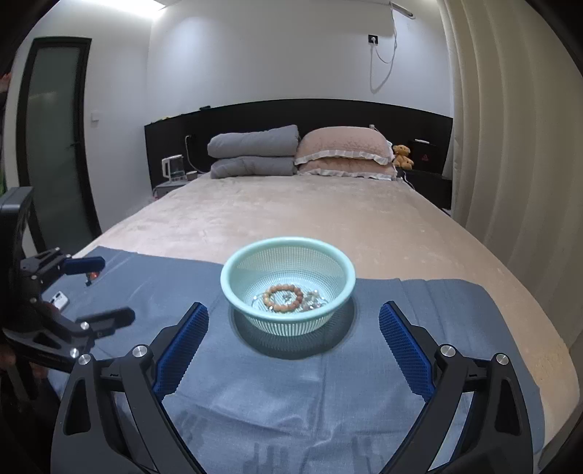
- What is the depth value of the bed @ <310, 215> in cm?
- 75.1 cm.
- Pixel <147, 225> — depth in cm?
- 73.5 cm.
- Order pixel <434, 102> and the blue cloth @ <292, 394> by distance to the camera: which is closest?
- The blue cloth @ <292, 394>.
